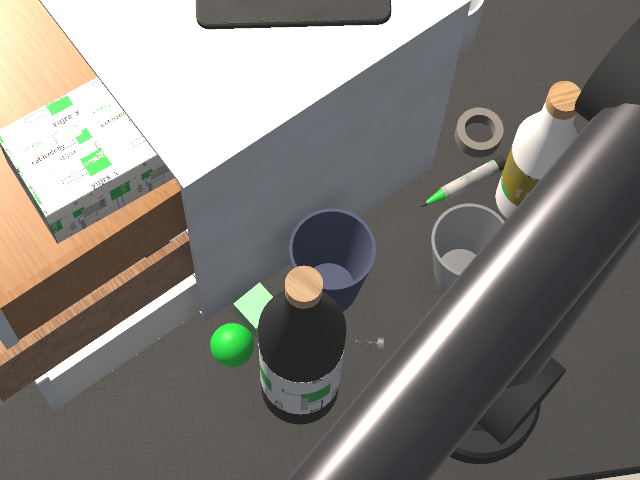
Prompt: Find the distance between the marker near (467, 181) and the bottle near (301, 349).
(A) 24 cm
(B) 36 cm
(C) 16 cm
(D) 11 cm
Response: B

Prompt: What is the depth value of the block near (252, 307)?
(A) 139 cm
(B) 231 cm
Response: A

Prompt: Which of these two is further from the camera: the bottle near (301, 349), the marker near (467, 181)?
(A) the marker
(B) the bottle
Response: A

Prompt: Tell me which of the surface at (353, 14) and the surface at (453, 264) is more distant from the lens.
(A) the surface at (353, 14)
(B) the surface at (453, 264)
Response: B

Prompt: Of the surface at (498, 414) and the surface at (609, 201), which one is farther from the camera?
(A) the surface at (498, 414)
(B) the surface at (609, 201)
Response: A

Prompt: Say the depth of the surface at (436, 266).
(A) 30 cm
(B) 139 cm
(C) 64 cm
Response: B

